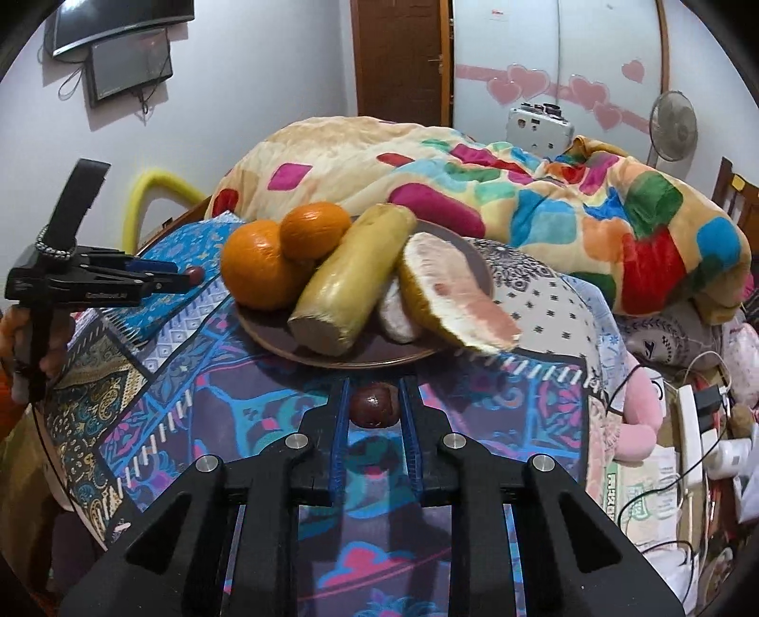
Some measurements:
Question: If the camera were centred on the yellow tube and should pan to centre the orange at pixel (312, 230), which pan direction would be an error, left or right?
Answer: left

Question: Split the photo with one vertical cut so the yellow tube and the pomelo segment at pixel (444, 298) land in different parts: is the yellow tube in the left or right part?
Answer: left

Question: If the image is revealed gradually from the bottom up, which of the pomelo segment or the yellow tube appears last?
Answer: the yellow tube

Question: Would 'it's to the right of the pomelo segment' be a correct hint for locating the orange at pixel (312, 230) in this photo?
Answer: no

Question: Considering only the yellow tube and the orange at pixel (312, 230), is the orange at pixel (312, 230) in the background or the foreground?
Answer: the foreground

